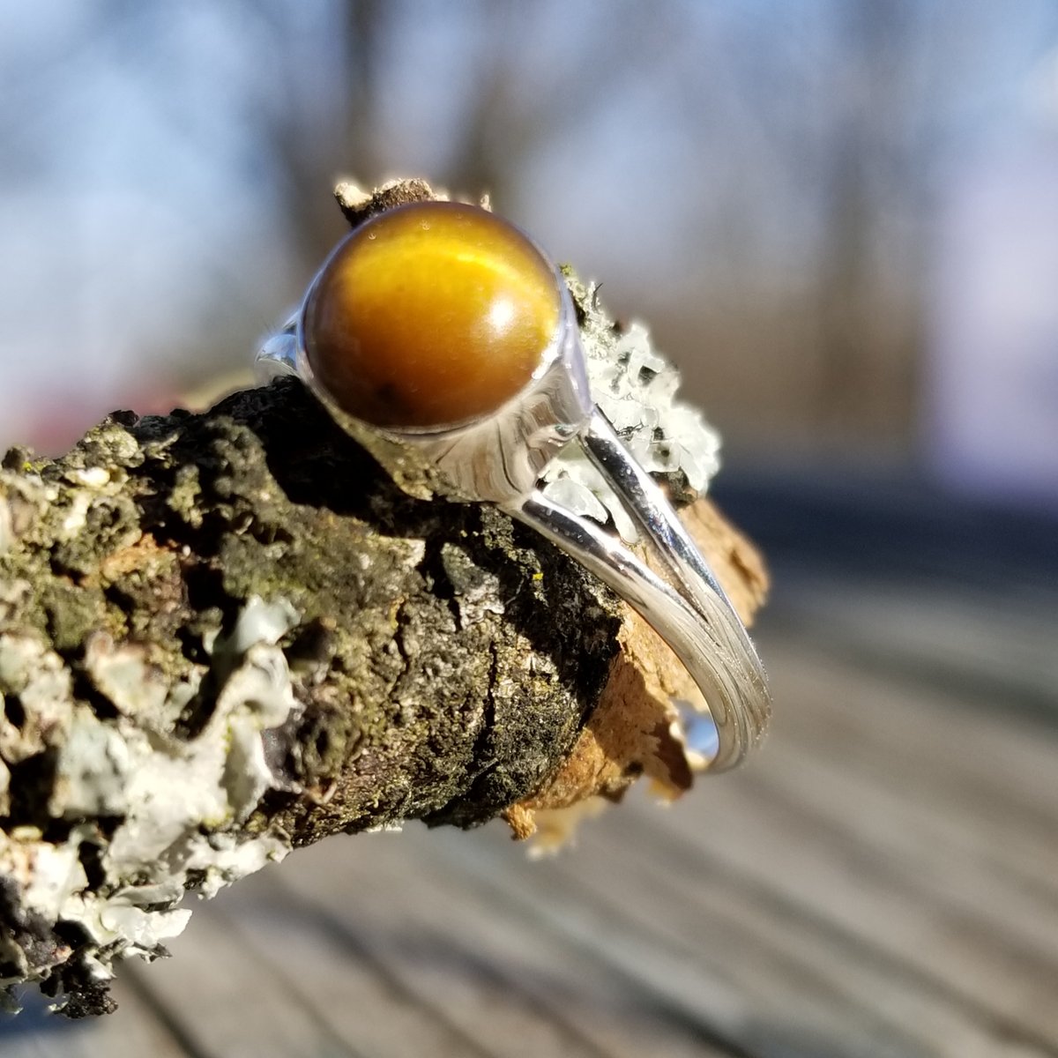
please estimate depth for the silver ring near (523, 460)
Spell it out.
six centimetres
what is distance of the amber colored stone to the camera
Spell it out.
six centimetres
